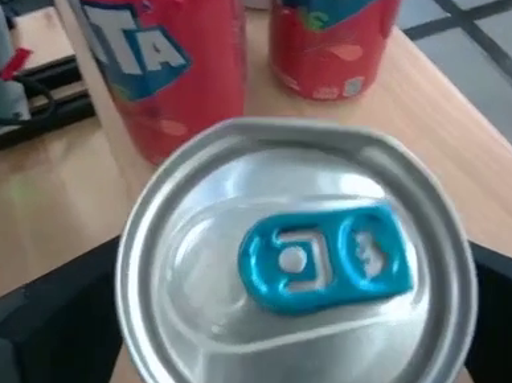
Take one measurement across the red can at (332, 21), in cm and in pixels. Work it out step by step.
Physical size ≈ 5.9 cm
Endpoints: (271, 19), (393, 24)
Size in pixels = sqrt((393 - 271)^2 + (24 - 19)^2) = 122 px
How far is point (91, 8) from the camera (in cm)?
13.6
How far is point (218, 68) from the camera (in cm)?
16.7
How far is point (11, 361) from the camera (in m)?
0.054
